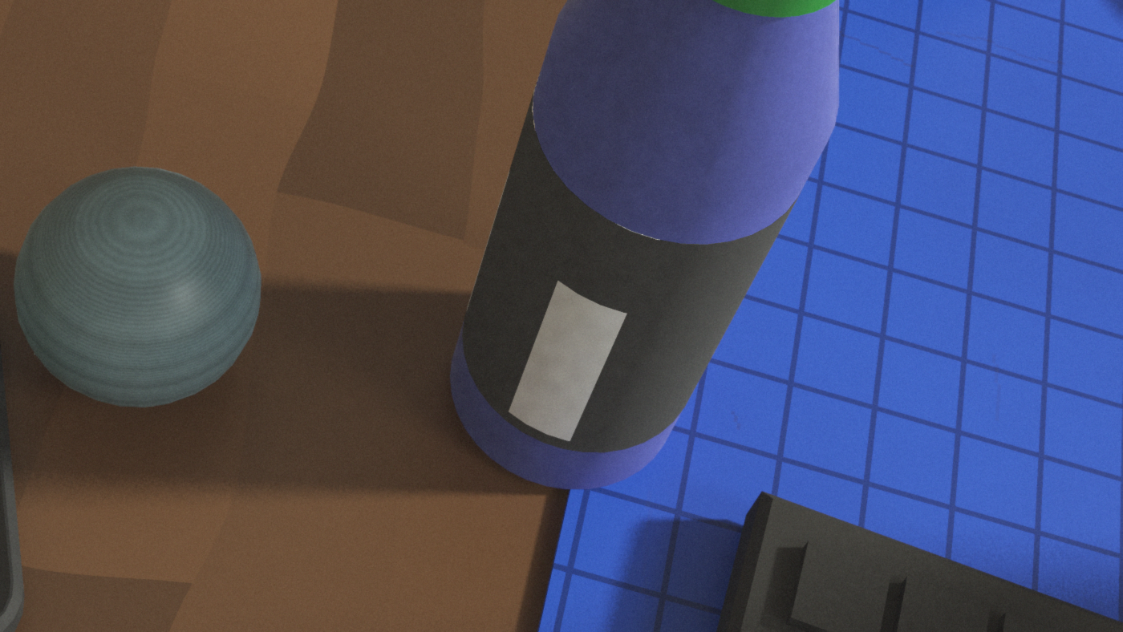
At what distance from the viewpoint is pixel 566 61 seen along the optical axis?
25.9 centimetres

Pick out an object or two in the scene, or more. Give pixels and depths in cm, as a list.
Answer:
- ball (137, 286): 29.5 cm

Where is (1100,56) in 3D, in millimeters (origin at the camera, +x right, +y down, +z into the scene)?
(130, -63, 429)

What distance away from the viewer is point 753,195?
0.852 feet

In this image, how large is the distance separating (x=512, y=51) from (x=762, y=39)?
0.158 meters

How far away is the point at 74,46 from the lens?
369 millimetres

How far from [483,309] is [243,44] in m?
0.103

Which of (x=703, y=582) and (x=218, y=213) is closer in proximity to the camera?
(x=218, y=213)

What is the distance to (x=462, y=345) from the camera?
1.082ft

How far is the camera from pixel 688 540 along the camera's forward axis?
0.334m

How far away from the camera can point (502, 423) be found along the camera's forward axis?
0.324 m

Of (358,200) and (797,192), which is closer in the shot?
(797,192)

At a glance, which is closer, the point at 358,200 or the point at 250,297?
the point at 250,297

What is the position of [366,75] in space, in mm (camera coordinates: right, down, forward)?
(-42, -52, 381)

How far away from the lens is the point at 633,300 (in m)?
0.280

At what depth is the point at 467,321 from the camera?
12.80 inches

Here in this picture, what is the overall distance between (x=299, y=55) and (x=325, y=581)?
12.2cm

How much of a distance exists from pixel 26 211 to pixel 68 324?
5.7cm
